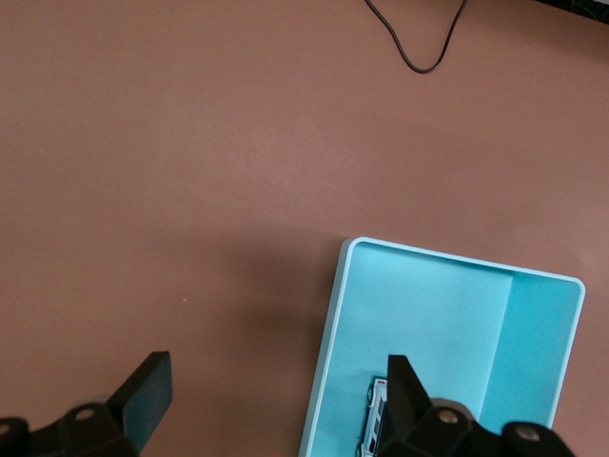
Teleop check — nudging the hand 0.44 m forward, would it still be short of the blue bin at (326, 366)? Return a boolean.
False
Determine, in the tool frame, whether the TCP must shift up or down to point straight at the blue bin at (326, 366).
Down.
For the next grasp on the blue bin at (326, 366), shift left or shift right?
Right.
